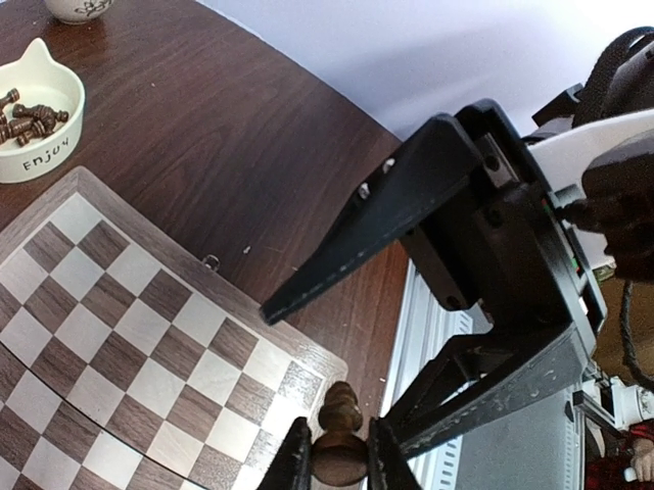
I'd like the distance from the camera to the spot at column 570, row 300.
98 mm
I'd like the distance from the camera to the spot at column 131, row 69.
319 mm
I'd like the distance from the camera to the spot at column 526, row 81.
477 mm
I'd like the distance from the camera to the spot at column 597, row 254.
105 mm
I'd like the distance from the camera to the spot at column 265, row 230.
332 mm
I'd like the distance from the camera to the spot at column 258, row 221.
332 mm
